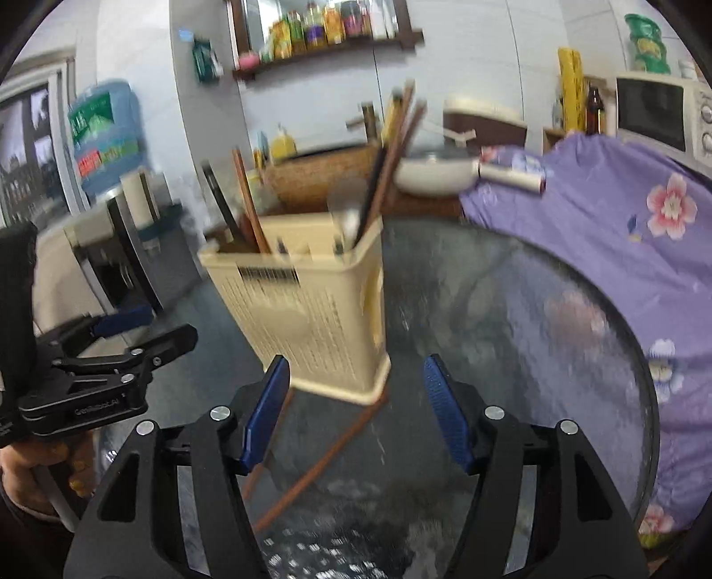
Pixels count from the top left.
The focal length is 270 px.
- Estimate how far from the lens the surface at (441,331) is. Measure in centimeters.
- 31.7 centimeters
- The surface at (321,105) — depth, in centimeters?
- 92.6 centimeters
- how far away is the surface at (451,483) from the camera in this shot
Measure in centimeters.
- 17.1 centimeters
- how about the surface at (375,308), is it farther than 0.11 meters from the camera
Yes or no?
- Yes
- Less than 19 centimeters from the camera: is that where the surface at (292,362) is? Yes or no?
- No
